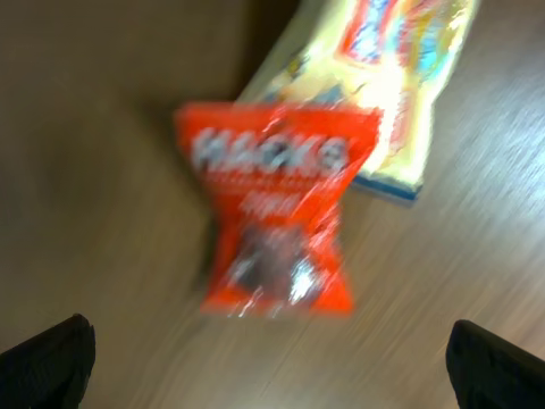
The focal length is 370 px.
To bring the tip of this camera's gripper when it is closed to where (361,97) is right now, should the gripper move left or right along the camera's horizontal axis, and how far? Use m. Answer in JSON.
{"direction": "right", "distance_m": 0.054}

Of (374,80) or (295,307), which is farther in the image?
(295,307)

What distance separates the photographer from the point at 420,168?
0.811ft

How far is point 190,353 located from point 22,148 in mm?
205

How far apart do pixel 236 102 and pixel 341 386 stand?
249 mm

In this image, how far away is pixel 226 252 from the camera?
0.851ft

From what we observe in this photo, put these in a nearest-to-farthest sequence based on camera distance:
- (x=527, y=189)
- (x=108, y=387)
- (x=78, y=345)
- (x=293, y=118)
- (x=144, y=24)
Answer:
(x=78, y=345), (x=293, y=118), (x=144, y=24), (x=527, y=189), (x=108, y=387)

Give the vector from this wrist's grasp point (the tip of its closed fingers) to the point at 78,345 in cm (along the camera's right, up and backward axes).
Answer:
(-4.6, 0.0, 0.7)

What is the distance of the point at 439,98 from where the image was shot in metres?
0.252

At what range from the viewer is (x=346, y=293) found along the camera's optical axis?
269 mm

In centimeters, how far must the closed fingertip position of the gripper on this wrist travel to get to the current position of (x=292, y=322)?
21.4

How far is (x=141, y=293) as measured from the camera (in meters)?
0.293

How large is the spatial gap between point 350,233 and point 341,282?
1.49 inches

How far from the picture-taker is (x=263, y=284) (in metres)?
0.256

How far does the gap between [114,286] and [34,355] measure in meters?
0.236

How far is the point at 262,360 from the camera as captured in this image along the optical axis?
0.309m

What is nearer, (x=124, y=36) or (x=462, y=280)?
(x=124, y=36)

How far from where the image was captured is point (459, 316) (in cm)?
29.7

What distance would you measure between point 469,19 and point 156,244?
0.268 metres

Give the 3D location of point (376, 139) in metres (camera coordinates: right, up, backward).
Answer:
(0.062, 0.039, -0.221)

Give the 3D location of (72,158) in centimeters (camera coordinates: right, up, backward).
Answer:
(-14.5, 3.3, -26.4)

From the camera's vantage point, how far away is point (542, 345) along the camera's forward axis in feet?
0.994

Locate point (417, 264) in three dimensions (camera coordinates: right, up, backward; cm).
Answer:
(11.2, -4.6, -28.5)

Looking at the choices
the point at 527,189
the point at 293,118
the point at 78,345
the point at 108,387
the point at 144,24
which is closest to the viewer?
the point at 78,345

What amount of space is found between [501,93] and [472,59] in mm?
31

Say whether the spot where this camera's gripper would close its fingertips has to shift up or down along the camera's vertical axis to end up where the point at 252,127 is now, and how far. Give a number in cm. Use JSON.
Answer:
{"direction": "up", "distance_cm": 7.9}
